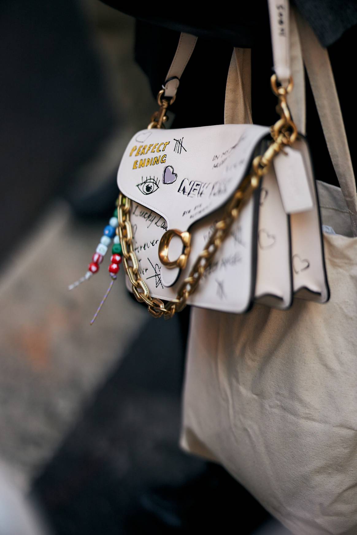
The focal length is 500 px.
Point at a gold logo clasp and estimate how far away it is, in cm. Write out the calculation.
Position in the image: (165, 249)
Endpoints: (170, 268), (178, 230)
Apparent size = √((178 − 170)² + (268 − 230)²) = 39 px
Real size ≈ 3.4 cm
Depth = focal length × real size ÷ apparent size = 500 × 3.4 ÷ 39 = 43.6 cm
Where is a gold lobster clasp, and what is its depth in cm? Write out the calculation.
Position in the image: (284, 113)
Endpoints: (275, 74), (286, 144)
Apparent size = √((286 − 275)² + (144 − 74)²) = 71 px
Real size ≈ 5.5 cm
Depth = focal length × real size ÷ apparent size = 500 × 5.5 ÷ 71 = 38.7 cm
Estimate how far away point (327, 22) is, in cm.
39.6
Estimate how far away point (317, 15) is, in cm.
39.6
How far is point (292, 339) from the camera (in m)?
0.463
